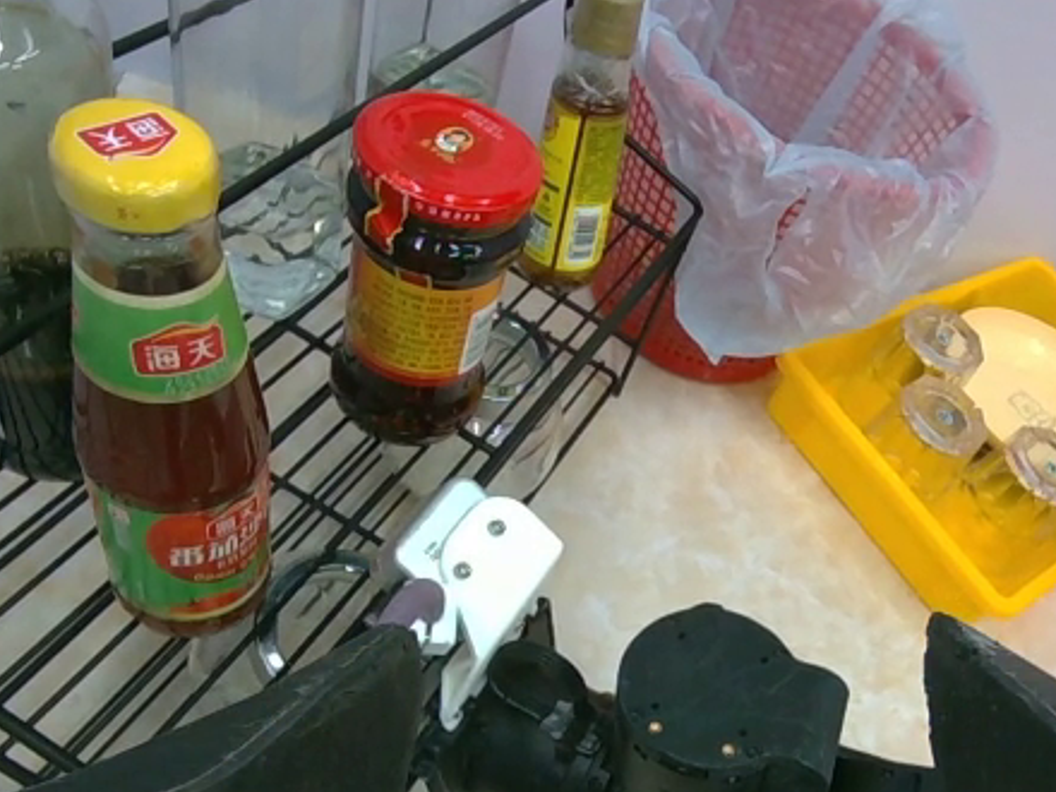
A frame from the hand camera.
If this photo were mirrored left to right, would the part of the plate @ column 1038, row 378 end up on the left half?
1: yes
2: no
-> 1
Which side of the image is free of the yellow tray @ column 946, row 570, right or left?
1: right
2: left
-> 2
Suppose two grippers wait at opposite side edges of the image. Which one, left or right, has the shorter reach to the yellow tray @ column 946, row 570?
1: left
2: right
-> 2
Would the part of the plate @ column 1038, row 378 survive a crop that discards the right half of the image?
1: yes
2: no
-> 2
